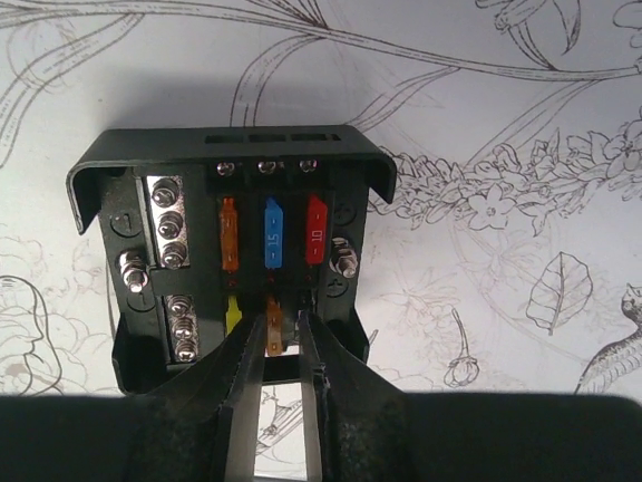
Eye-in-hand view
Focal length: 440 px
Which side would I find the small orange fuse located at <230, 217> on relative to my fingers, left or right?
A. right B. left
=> B.
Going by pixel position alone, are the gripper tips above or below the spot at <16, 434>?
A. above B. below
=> A.
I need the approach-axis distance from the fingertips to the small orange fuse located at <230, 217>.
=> 1.0 centimetres.
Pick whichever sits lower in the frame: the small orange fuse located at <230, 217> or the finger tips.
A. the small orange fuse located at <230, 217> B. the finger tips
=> B.
